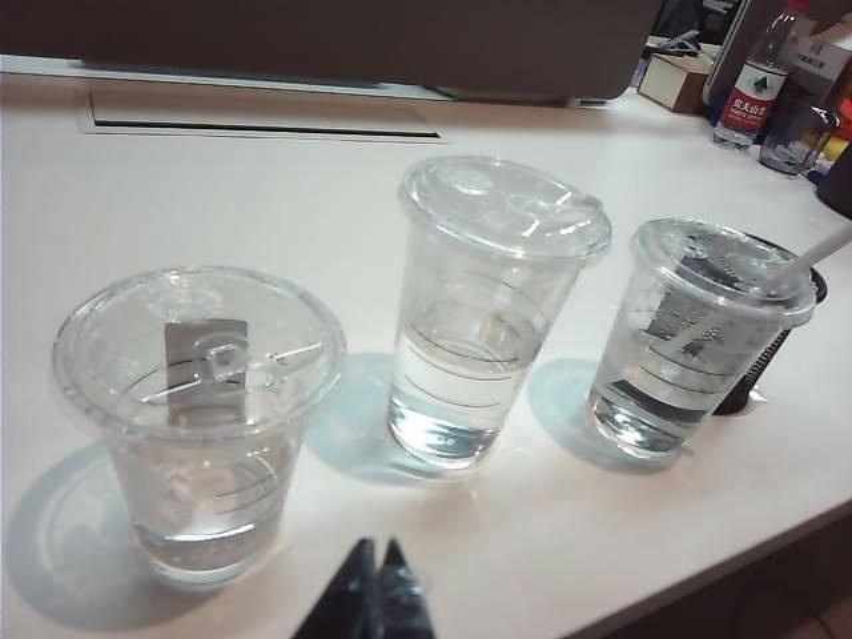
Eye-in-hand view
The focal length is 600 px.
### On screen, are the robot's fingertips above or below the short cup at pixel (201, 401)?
In the frame, the robot's fingertips are below the short cup at pixel (201, 401).

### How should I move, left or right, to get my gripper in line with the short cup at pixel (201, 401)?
I'd say left.

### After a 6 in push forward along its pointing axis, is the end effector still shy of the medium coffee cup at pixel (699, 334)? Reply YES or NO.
YES.

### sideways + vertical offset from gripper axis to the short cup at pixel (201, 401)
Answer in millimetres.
The sideways and vertical offset from the gripper's axis to the short cup at pixel (201, 401) is 73 mm to the left and 46 mm down.

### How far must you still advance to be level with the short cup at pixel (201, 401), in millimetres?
104 mm or so.

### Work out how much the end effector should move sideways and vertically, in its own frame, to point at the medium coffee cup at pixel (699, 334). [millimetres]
Move the gripper 138 mm to the right and 73 mm down.

